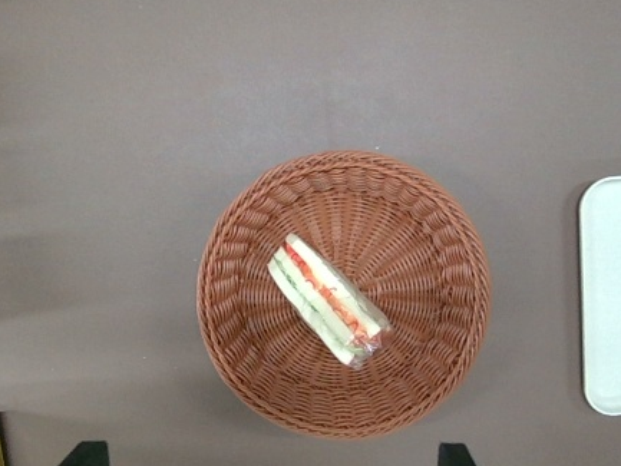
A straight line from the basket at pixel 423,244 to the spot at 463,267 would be 5.1 cm long.
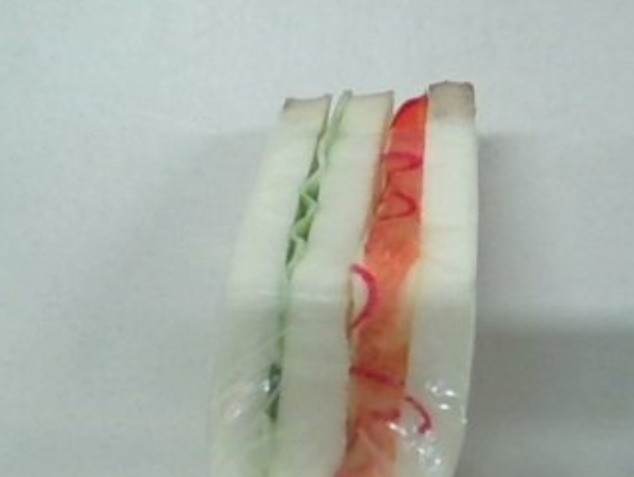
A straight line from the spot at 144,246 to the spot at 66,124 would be 4.1 cm long.
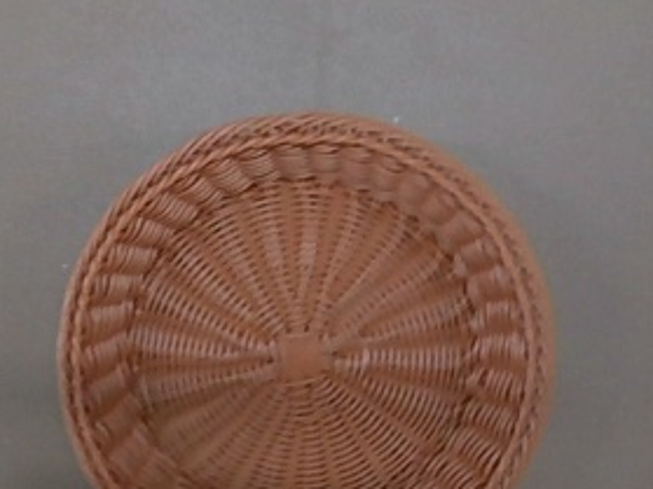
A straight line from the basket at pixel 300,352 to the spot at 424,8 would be 22.3 cm long.
